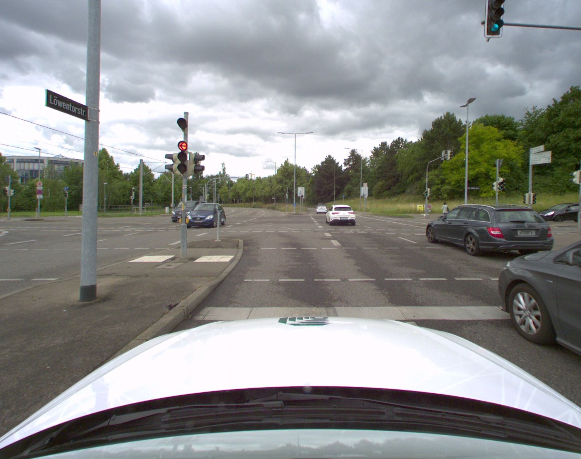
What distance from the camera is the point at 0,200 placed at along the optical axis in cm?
4631

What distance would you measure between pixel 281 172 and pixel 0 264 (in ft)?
186

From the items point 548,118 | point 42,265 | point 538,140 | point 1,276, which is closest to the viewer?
point 1,276

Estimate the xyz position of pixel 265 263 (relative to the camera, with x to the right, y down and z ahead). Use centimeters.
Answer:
(-62, 83, 780)

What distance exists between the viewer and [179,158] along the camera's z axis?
8091mm

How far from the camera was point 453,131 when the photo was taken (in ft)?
161

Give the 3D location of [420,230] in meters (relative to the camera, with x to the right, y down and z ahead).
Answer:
(7.06, 0.03, 16.42)

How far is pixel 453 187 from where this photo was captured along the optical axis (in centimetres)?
4589

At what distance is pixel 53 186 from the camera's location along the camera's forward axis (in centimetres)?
4737

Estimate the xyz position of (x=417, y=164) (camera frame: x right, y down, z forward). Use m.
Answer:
(24.18, -12.22, 56.31)

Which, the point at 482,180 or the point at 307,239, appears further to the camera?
the point at 482,180

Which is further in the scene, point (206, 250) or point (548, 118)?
point (548, 118)

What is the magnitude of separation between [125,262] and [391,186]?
6911cm

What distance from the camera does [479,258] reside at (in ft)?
26.2

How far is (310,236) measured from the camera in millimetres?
13767

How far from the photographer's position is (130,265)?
7564 millimetres

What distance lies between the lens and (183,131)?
794 centimetres

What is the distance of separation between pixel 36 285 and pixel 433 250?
962 centimetres

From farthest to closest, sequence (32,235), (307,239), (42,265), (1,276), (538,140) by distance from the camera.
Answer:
(538,140), (32,235), (307,239), (42,265), (1,276)

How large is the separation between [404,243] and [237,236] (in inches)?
277

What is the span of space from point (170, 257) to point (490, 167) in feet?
156

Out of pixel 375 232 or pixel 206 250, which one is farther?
pixel 375 232

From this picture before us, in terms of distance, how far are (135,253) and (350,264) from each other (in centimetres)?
644
